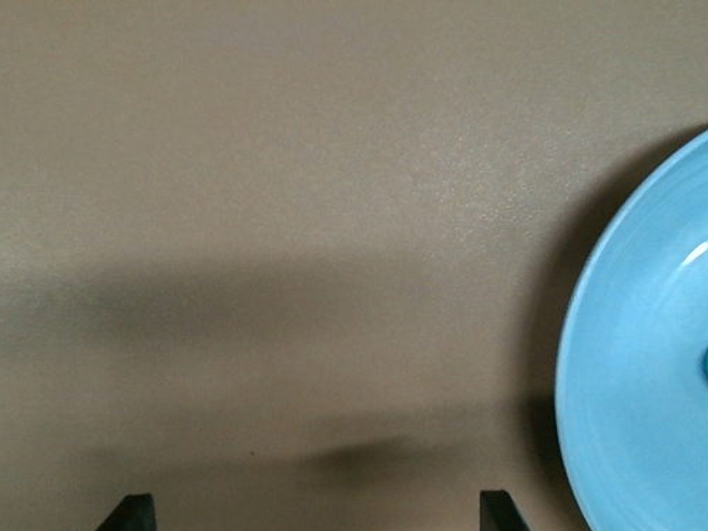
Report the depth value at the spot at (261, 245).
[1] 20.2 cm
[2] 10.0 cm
[1]

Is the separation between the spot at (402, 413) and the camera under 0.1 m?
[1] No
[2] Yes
[1]

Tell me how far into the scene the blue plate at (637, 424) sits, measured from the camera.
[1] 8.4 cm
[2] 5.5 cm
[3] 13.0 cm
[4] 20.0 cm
[4]

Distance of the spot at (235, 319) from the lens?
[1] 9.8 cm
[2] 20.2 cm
[2]

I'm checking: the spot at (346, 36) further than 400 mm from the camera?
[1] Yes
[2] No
[2]

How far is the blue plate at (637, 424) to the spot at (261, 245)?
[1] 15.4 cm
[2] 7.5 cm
[1]

